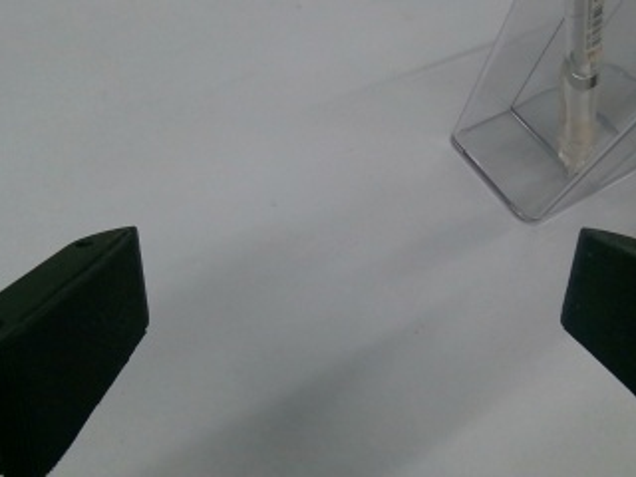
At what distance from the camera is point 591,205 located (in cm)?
19.9

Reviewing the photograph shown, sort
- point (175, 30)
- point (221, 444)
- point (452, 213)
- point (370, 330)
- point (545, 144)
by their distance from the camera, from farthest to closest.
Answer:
point (175, 30) → point (545, 144) → point (452, 213) → point (370, 330) → point (221, 444)

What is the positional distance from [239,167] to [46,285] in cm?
13.7

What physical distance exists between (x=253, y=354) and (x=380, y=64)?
169 mm

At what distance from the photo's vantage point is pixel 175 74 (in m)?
0.225

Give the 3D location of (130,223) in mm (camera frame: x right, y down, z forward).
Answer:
(-79, -6, 183)

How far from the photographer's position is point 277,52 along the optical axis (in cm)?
23.7

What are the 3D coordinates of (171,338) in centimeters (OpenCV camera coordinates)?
(-5.4, 3.7, 16.1)

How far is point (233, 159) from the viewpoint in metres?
0.201

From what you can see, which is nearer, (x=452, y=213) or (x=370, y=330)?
(x=370, y=330)

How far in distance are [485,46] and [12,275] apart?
0.265 metres

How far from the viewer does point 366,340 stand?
0.164 metres

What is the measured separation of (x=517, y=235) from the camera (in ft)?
0.622

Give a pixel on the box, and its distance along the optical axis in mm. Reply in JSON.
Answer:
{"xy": [521, 179], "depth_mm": 203}

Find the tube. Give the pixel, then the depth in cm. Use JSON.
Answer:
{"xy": [581, 110], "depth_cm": 14.7}

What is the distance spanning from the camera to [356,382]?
0.515ft

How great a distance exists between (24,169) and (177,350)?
0.367 feet

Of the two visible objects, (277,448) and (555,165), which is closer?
(277,448)

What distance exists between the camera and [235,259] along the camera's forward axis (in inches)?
7.00
